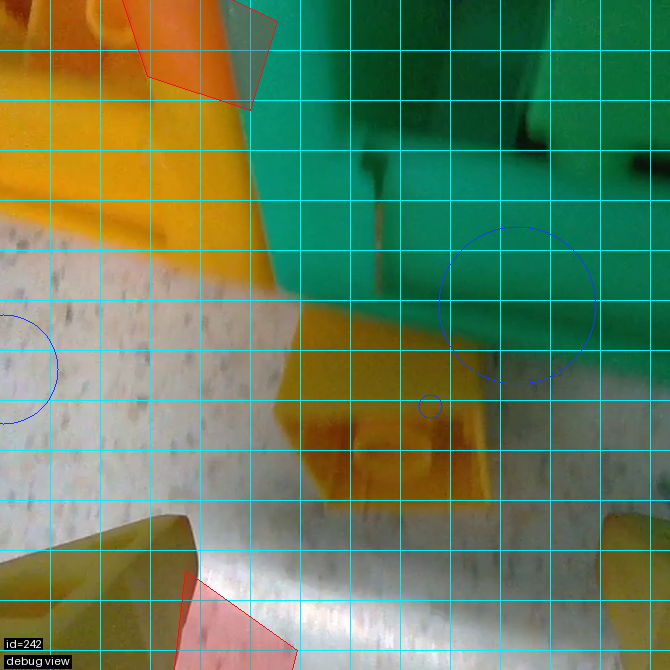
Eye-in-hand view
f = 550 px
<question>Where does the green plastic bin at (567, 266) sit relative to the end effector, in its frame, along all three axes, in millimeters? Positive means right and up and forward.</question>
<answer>[20, 52, -7]</answer>
